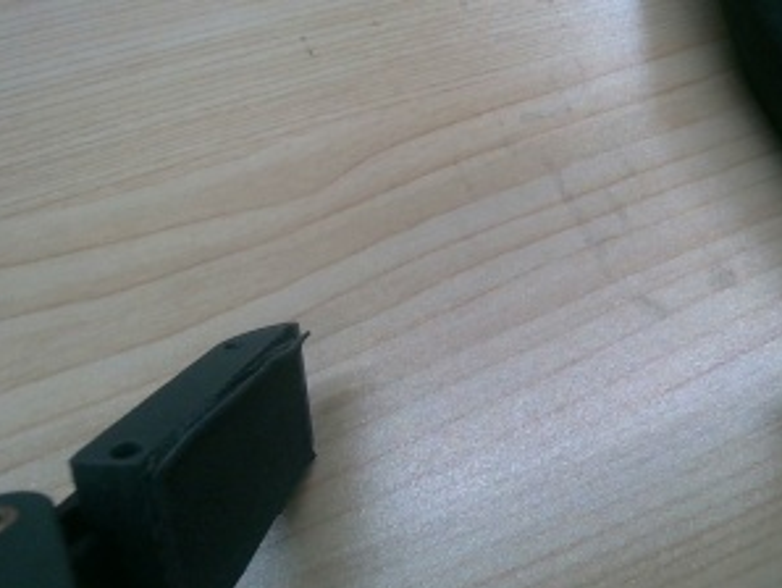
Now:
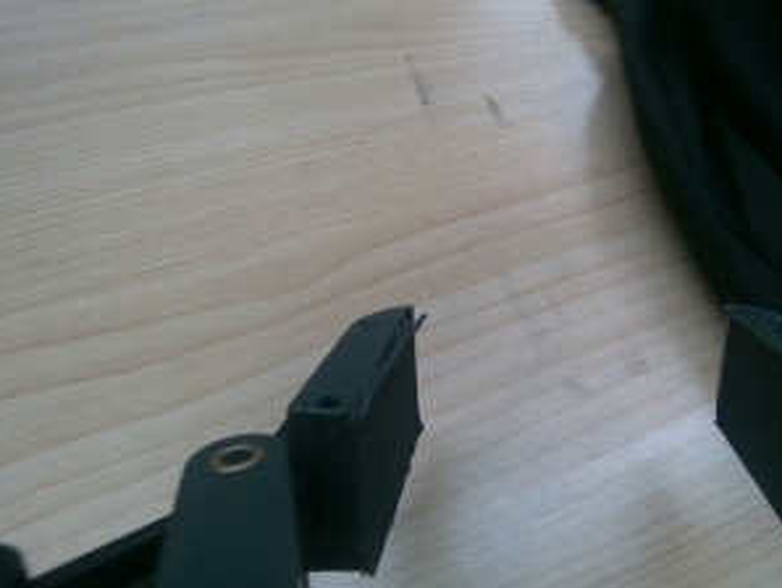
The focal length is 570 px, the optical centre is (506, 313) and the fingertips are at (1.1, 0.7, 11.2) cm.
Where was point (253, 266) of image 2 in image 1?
[254, 169]
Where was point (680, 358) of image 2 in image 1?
[776, 267]
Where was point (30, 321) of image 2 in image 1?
out of view
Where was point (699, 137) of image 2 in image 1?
out of view
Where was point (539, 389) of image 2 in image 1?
[605, 307]
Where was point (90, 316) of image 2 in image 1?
[64, 231]
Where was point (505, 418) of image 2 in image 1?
[566, 342]
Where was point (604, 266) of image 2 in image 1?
[676, 160]
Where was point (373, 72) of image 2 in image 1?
out of view
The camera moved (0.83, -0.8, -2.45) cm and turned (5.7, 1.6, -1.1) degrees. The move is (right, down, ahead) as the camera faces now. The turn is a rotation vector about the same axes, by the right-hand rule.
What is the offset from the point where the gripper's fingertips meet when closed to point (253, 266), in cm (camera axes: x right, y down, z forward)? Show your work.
In image 1: (254, 169)
Lens distortion: small
Without the rotation = (254, 169) rotated by (-5.7, -1.6, 1.1) degrees = (242, 222)
Shift in y = 222 − 266 = -44 px
Pixels from centre = 222 − 313 = -91 px
Depth = (focal length × move down − pixels from centre × move ahead) / shift = (570 × (-0.8) − (-91) × (-2.45)) / (-44) = (-456 − 222.95) / (-44) = -678.95 / (-44) = 15.4 cm
Right of the camera = (x − centre x) × depth / focal length = (253 − 506) × 15.4 / 570 = -6.8 cm
Down from the camera = (y − centre y) × depth / focal length = (266 − 313) × 15.4 / 570 = -1.3 cm
Offset = (right, down, depth) − fingertips = (-6.8, -1.3, 15.4) − (1.1, 0.7, 11.2) = (-7.9, -2.0, 4.2) cm
Would the fingertips close on that exact spot? no
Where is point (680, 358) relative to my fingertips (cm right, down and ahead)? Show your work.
In image 1: (776, 267)
Lens distortion: small
Without the rotation = (776, 267) rotated by (-5.7, -1.6, 1.1) degrees = (756, 329)
Shift in x = 756 − 680 = 76 px
Pixels from centre = 756 − 506 = 250 px
Depth = (focal length × move right − pixels from centre × move ahead) / shift = (570 × 0.83 − 250 × (-2.45)) / 76 = (473.1 − (-612.5)) / 76 = 1085.6 / 76 = 14.3 cm
Right of the camera = (x − centre x) × depth / focal length = (680 − 506) × 14.3 / 570 = 4.4 cm
Down from the camera = (y − centre y) × depth / focal length = (358 − 313) × 14.3 / 570 = 1.1 cm
Offset = (right, down, depth) − fingertips = (4.4, 1.1, 14.3) − (1.1, 0.7, 11.2) = (3.3, 0.4, 3.1) cm
Would the fingertips close on that exact spot? no
